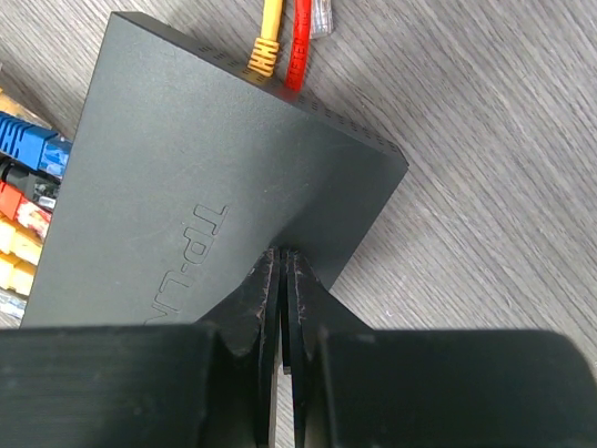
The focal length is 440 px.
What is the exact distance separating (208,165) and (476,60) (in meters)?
0.100

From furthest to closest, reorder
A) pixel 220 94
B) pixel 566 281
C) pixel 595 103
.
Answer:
pixel 566 281
pixel 595 103
pixel 220 94

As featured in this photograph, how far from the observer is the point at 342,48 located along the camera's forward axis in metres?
0.155

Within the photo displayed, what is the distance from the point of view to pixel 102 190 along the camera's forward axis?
0.477 ft

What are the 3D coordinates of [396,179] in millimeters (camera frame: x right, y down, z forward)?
(31, -14, 136)

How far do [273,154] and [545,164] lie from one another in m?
0.102

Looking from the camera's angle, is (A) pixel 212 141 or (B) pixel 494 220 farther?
(B) pixel 494 220

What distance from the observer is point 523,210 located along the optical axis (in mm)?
166

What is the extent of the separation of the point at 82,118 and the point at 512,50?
14.6cm

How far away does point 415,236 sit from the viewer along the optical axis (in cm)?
17.6

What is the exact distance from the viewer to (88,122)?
0.136 meters

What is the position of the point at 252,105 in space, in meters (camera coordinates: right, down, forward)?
(-0.014, -0.035, 0.129)

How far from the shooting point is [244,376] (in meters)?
0.062

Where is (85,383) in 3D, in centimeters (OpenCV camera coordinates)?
(-1.6, 1.2, 3.2)

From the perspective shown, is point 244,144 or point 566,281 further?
point 566,281

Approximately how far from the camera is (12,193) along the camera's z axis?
0.160 meters

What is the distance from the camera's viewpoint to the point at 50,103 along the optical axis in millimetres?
176

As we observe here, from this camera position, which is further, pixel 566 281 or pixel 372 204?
pixel 566 281

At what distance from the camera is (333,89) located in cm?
16.0

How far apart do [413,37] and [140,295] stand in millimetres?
136

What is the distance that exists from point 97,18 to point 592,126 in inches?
7.36

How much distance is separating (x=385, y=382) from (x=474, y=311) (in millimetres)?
166

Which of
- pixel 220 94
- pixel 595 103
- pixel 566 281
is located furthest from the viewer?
pixel 566 281
